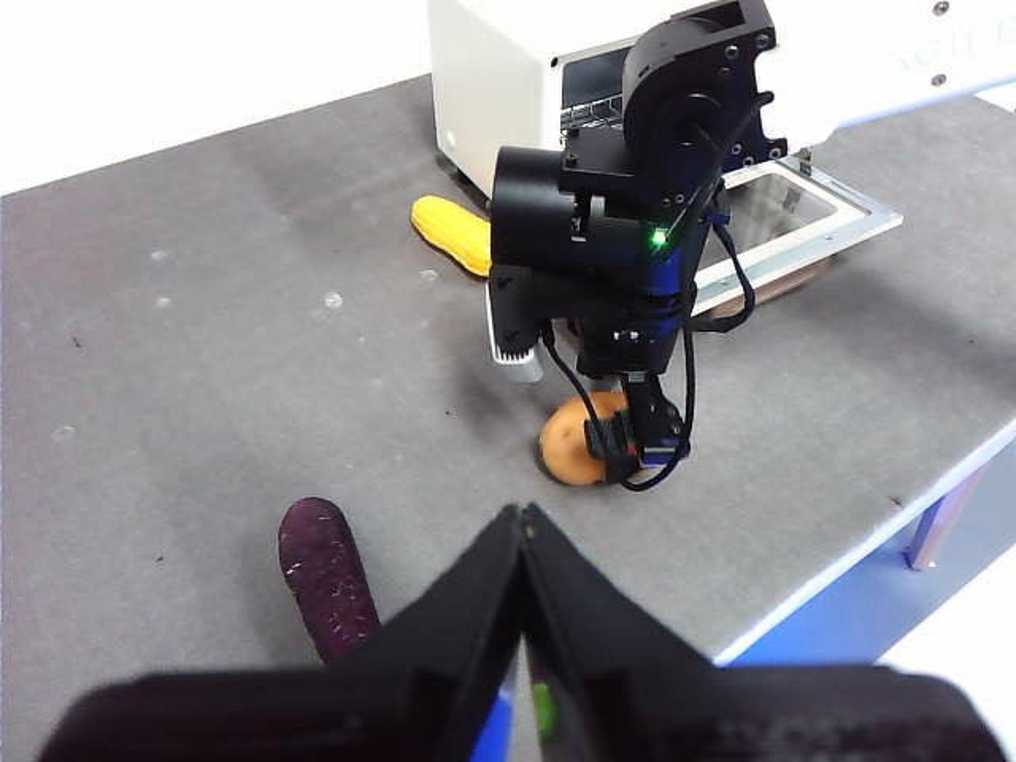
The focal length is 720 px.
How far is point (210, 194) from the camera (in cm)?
75.6
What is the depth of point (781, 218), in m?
0.724
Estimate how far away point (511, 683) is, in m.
0.111
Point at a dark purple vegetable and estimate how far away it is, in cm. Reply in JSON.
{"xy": [324, 575], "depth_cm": 42.3}
